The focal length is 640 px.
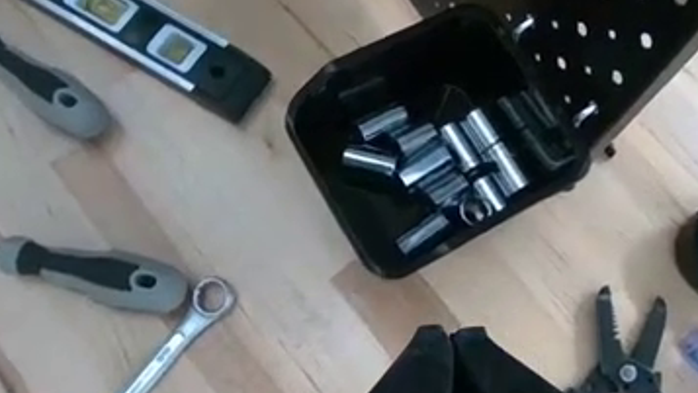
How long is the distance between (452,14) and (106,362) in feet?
0.851

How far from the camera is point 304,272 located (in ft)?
1.209

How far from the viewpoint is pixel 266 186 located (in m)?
0.387

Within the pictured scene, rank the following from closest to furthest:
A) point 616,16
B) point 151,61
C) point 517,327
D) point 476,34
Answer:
1. point 616,16
2. point 476,34
3. point 517,327
4. point 151,61

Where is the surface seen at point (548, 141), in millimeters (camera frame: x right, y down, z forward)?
(95, -26, 301)

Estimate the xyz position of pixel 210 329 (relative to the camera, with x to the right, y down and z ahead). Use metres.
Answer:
(-0.078, 0.075, 0.358)

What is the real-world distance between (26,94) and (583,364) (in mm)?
357

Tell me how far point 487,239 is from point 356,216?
114 millimetres

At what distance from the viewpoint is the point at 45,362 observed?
35.3 cm

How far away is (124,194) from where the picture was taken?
1.267 feet

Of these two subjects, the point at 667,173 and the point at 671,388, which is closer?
the point at 671,388

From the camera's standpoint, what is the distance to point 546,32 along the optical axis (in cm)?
28.8

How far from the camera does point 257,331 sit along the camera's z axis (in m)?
0.357

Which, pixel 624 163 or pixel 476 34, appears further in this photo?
pixel 624 163

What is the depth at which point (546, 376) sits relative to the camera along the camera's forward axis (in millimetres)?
346

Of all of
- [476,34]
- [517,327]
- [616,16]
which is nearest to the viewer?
[616,16]

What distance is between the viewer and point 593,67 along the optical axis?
0.266m

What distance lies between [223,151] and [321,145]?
0.351 ft

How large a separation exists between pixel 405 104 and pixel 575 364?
175 mm

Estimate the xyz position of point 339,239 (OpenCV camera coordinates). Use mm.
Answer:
(-5, 26, 376)

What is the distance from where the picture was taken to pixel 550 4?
0.278 meters

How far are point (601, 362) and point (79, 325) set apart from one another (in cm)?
29.3

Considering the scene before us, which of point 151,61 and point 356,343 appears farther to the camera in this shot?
point 151,61
